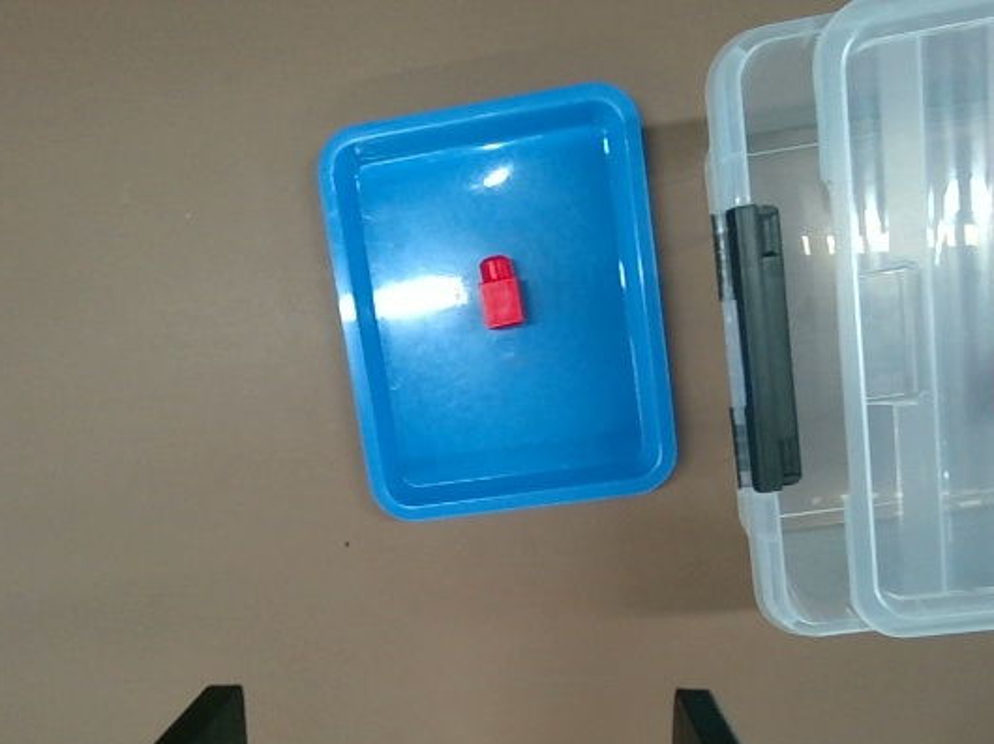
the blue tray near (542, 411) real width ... 27 cm
